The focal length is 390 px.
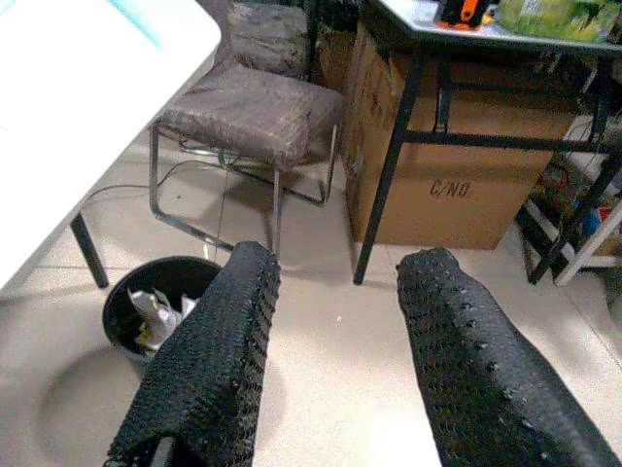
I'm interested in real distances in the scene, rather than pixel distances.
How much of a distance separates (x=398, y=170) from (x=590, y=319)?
0.684 m

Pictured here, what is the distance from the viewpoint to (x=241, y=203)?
130.7 centimetres

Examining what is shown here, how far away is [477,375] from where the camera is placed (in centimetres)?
6.2

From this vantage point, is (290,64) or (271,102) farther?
(290,64)

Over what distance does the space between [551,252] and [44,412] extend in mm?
1278

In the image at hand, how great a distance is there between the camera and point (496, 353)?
62mm

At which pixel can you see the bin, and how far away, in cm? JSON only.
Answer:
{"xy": [155, 298], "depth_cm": 76.6}

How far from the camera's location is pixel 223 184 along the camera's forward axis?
1.376 metres

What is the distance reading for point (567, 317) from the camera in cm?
109.1

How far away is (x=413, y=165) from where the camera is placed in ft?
3.370

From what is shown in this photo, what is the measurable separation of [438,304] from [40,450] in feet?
3.113

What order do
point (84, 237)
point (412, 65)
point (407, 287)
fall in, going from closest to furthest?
point (407, 287)
point (412, 65)
point (84, 237)

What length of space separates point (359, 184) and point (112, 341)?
30.74 inches

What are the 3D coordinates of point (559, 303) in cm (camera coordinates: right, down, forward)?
(72.0, 21.5, 112.6)

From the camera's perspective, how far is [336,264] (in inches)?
45.31

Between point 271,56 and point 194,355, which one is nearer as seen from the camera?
point 194,355

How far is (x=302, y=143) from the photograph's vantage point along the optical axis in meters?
0.912

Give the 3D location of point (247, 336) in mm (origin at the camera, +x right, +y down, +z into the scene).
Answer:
(-11, 18, 67)
